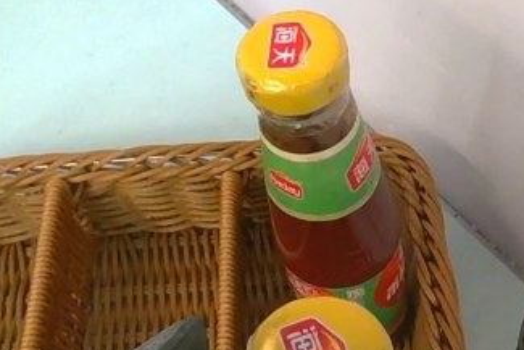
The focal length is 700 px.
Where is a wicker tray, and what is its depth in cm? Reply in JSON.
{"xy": [12, 265], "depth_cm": 38.5}
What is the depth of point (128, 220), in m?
0.386
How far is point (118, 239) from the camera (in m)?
0.392
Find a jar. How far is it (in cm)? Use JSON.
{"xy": [334, 208], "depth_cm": 24.5}
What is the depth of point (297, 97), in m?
0.201
